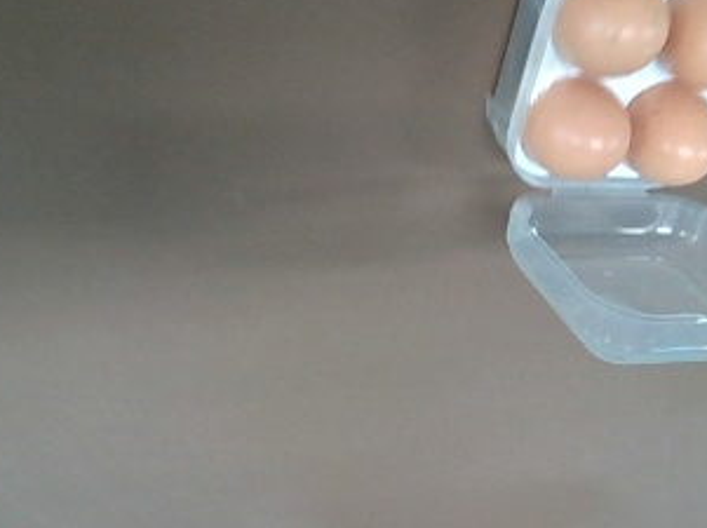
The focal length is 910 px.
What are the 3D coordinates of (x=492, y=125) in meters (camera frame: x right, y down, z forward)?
(0.062, -0.062, 0.423)

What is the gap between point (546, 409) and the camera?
1.823 feet

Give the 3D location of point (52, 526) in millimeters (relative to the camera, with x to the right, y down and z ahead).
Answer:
(-172, 150, 502)

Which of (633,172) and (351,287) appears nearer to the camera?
(633,172)

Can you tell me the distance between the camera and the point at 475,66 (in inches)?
16.16

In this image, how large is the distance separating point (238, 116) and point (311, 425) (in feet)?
0.642

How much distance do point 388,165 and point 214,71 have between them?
0.308 feet

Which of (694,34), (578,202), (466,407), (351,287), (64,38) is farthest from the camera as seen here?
(466,407)

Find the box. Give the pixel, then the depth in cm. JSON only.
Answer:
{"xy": [522, 90], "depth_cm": 39.1}

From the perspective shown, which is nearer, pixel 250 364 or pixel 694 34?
pixel 694 34

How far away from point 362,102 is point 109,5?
11.5cm

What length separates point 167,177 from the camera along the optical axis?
0.400 meters

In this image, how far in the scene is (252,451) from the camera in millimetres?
510

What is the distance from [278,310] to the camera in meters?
0.459

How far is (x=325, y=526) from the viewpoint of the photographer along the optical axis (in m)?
0.565

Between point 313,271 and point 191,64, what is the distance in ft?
0.401

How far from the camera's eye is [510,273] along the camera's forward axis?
19.11 inches

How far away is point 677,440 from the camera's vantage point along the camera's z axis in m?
0.608
